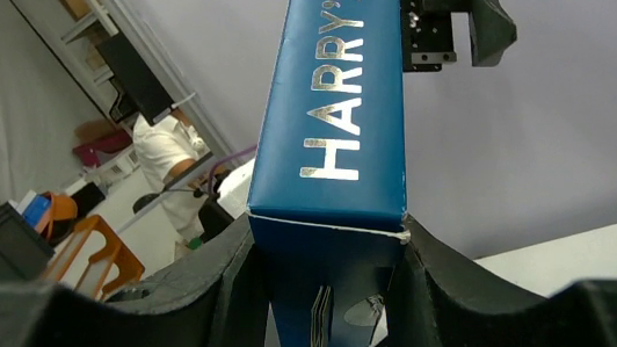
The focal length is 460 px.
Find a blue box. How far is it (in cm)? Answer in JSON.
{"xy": [327, 194], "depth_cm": 10.1}
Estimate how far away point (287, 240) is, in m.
0.102
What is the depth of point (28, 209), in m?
2.251
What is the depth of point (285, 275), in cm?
8.1
